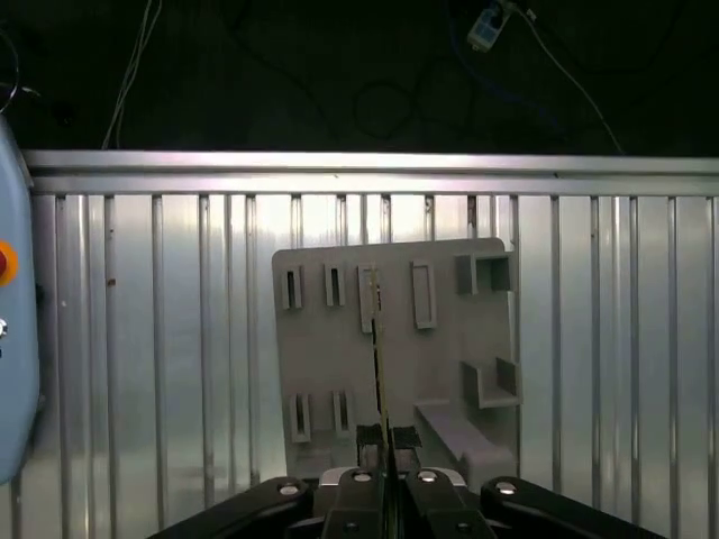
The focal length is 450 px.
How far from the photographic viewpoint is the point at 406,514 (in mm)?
108

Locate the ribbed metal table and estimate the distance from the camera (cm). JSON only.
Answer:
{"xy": [147, 337], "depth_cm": 38.1}

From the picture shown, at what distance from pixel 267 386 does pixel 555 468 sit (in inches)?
10.99

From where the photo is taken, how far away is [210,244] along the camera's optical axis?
1.269 feet

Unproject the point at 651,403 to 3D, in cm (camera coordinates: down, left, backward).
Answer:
(12.3, -27.9, -42.1)

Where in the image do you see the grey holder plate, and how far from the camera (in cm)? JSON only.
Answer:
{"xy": [326, 358], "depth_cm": 38.7}

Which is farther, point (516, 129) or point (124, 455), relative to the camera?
point (516, 129)

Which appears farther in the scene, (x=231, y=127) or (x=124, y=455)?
(x=231, y=127)

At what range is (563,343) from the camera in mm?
414

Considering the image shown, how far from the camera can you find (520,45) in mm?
1261

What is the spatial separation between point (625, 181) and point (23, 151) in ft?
1.764

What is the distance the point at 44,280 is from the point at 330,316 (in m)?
0.244

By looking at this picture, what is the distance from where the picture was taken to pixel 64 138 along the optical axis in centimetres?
116.0

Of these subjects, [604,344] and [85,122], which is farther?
[85,122]

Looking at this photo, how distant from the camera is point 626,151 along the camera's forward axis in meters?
1.296

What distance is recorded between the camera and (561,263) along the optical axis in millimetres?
414

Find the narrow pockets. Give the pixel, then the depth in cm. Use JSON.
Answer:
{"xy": [366, 298], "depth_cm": 38.5}

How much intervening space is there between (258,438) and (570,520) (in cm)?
33.7

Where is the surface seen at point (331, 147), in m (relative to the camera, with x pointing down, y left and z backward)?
(-0.347, 0.074, -1.211)

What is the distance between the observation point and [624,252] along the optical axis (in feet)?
1.376
